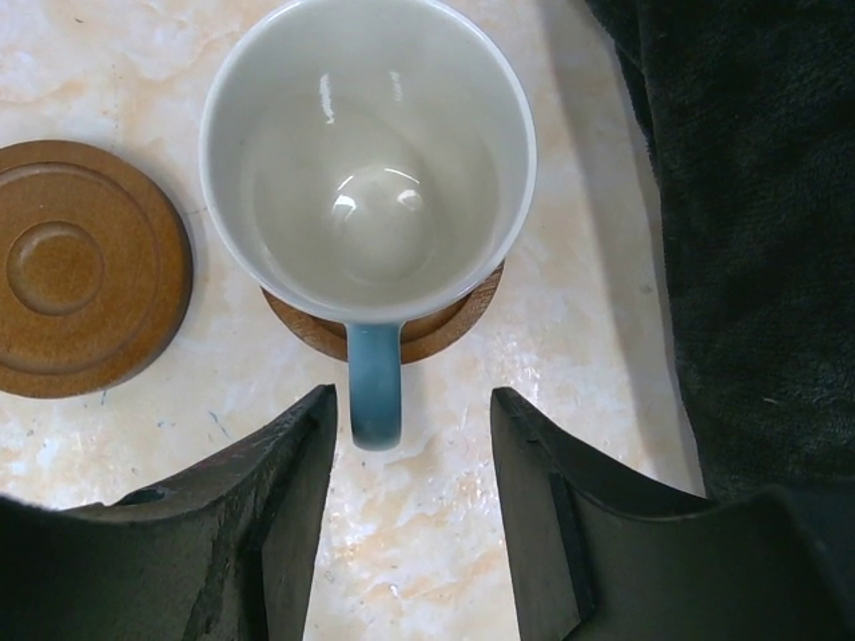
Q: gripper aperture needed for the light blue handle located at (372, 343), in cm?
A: Around 1.2 centimetres across.
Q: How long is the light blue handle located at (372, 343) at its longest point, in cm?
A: That's around 3.2 centimetres.
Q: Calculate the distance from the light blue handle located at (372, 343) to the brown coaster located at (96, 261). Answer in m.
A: About 0.162 metres, straight-line.
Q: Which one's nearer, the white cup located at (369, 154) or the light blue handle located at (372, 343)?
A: The closer one is the light blue handle.
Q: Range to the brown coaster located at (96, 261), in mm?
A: It's 223 millimetres away.
